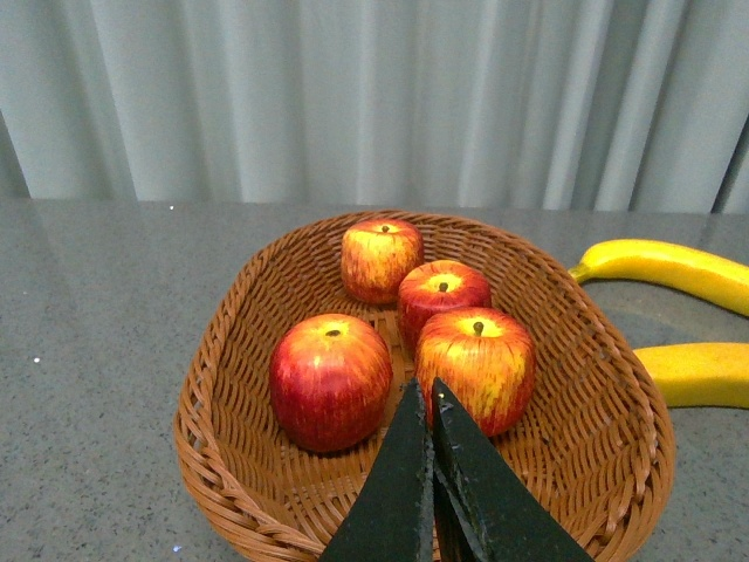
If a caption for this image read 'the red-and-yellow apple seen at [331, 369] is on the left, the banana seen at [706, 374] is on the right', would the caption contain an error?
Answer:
no
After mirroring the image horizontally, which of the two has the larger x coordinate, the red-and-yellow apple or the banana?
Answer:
the red-and-yellow apple
